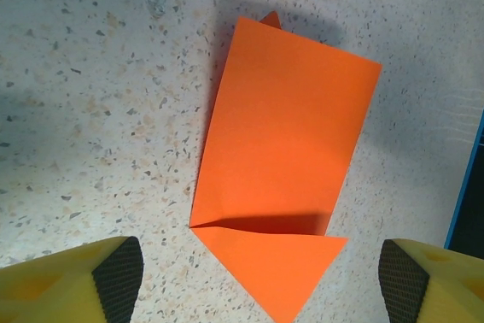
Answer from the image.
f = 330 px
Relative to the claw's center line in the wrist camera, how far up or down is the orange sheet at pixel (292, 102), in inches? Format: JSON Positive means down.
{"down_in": -0.4}
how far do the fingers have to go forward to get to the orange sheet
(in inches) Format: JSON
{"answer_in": 3.4}
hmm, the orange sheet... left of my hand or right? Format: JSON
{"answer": "right"}
